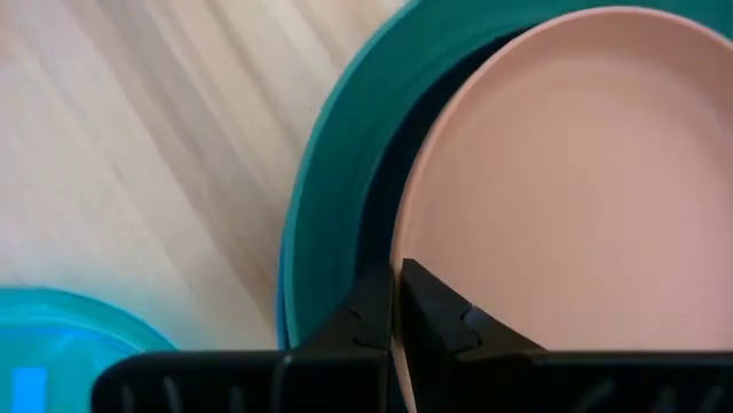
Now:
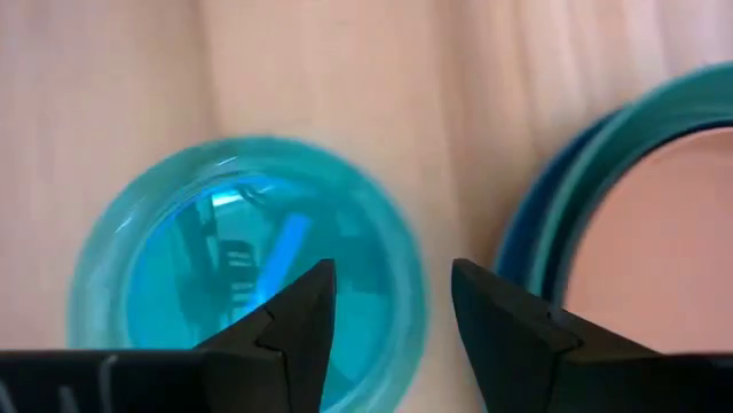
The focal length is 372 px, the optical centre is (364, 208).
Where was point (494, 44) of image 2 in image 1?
[206, 57]
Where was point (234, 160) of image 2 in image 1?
out of view
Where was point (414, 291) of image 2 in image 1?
hidden
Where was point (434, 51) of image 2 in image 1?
[134, 97]
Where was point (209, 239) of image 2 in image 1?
out of view
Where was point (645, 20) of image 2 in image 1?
out of view
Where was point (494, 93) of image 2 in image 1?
[230, 114]
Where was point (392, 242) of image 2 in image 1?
[169, 342]
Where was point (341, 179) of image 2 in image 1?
[77, 297]
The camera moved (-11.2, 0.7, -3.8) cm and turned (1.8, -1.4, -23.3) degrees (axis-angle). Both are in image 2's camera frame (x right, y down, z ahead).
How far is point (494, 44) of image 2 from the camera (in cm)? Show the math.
In image 1: (206, 57)
Lens distortion: small
Without the rotation = (206, 57) rotated by (-1.8, 1.4, 23.3) degrees = (287, 24)
Disparity in x = 287 - 494 = -207 px
Pixels from centre = 287 - 364 = -77 px
Depth = (focal length × move right - pixels from centre × move ahead) / disparity = (372 × (-11.2) - (-77) × (-3.8)) / (-207) = (-4166.4 - 292.6) / (-207) = -4459 / (-207) = 21.5 cm
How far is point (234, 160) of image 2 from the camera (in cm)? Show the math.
In image 1: out of view, so can't triangulate
Estimated depth ≈ 18.9 cm
